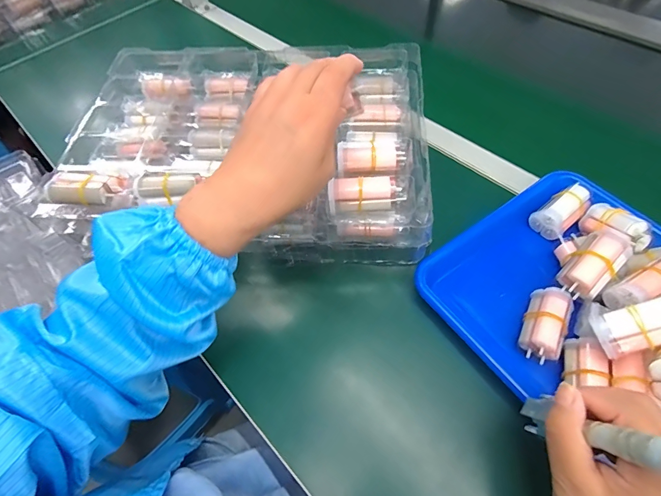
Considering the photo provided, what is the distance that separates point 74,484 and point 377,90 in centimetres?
50.7

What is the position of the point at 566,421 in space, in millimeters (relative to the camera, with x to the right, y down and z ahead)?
(149, 110, 234)

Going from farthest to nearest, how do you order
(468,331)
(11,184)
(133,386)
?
(11,184) > (468,331) > (133,386)

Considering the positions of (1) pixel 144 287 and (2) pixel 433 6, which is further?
(2) pixel 433 6

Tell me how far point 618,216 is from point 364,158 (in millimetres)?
260

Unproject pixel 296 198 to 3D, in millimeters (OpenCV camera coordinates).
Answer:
(-25, -35, 267)

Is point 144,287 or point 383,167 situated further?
point 383,167

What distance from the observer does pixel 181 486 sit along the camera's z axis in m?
0.30

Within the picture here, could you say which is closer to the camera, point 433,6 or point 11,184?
point 11,184

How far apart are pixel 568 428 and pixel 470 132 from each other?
5.899 ft

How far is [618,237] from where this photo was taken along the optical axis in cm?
34.0

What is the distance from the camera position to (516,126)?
5.515 ft

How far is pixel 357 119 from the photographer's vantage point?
0.47m

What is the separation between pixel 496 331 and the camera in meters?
0.37

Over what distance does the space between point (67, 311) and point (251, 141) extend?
179 millimetres

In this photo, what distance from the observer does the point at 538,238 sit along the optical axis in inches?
16.75

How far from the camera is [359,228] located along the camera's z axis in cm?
39.2

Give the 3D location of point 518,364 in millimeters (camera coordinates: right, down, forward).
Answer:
(176, 109, 348)

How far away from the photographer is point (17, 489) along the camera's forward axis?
0.20 metres

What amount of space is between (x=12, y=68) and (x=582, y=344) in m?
1.07

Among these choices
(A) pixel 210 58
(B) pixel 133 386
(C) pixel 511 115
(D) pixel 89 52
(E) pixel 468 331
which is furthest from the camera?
(C) pixel 511 115

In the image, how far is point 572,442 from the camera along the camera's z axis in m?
0.23

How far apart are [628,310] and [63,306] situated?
1.408ft
